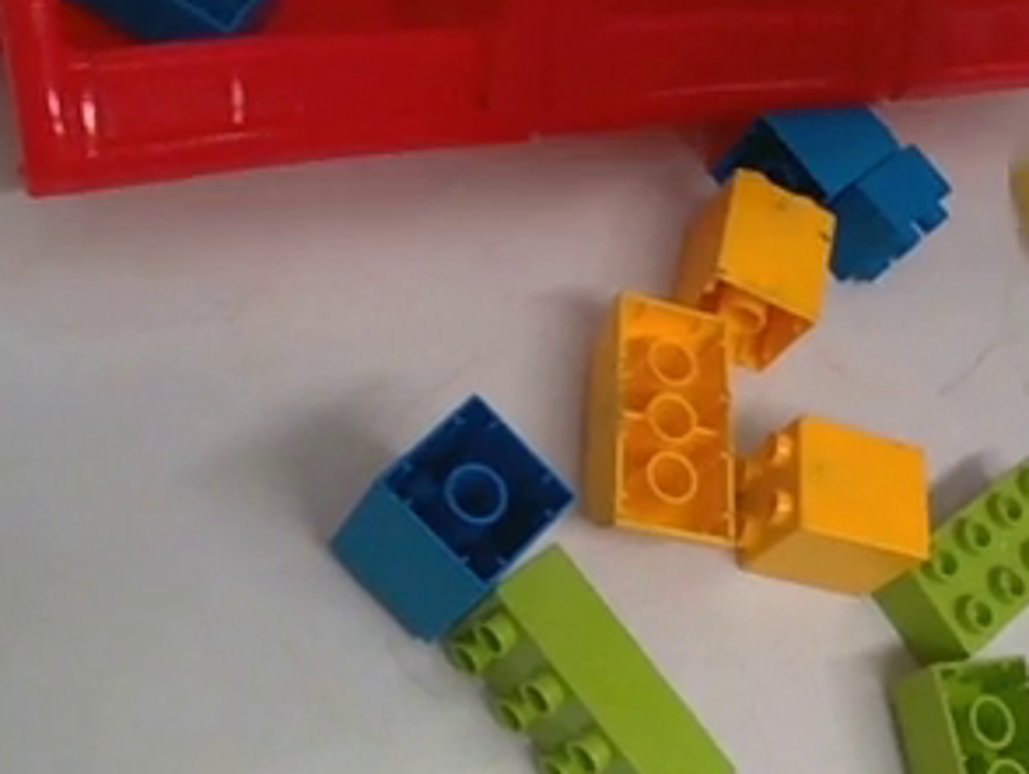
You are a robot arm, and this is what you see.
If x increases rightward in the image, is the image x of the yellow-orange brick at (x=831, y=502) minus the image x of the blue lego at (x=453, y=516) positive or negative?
Positive
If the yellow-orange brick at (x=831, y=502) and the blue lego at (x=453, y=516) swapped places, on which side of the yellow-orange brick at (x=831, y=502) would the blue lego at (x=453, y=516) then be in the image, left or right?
Right
